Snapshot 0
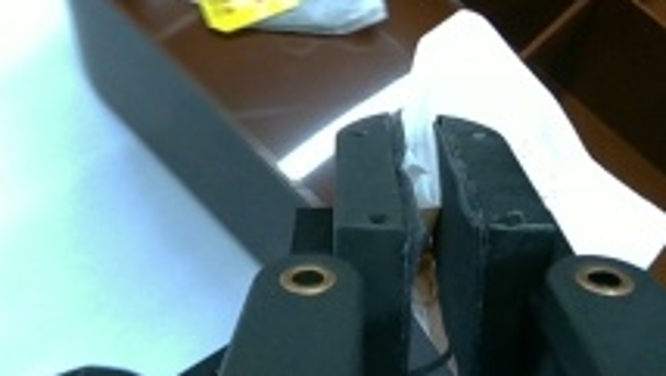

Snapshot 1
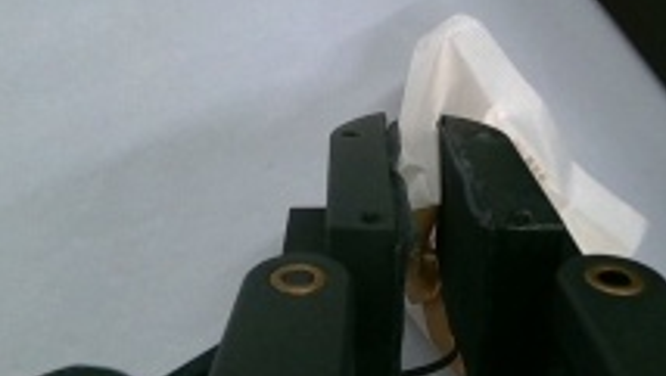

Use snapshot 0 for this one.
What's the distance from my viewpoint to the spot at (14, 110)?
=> The distance from the camera to the spot at (14, 110) comes out to 0.205 meters.
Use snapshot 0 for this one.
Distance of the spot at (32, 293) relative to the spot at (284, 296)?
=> In the real scene, the spot at (284, 296) and the spot at (32, 293) are separated by 0.141 meters, point to point.
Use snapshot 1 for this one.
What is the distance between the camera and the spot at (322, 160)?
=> In camera coordinates, the spot at (322, 160) has a depth of 0.127 meters.
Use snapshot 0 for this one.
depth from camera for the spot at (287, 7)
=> Relative to the camera, the spot at (287, 7) sits at a depth of 0.227 meters.
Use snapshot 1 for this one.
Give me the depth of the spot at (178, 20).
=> From where the picture was taken, the spot at (178, 20) is about 0.128 meters away.
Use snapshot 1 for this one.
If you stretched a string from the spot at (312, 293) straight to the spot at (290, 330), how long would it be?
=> Measured point to point, the spot at (312, 293) and the spot at (290, 330) are 0.006 meters apart.
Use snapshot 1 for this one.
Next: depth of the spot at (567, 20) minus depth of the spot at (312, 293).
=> The offset in depth of the spot at (567, 20) relative to the spot at (312, 293) is 0.072 meters.
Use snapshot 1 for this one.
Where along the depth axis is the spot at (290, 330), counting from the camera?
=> The distance from the camera to the spot at (290, 330) comes out to 0.064 meters.
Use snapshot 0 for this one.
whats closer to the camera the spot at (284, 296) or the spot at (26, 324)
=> Of the spot at (284, 296) and the spot at (26, 324), the lower depth value goes to the spot at (284, 296).
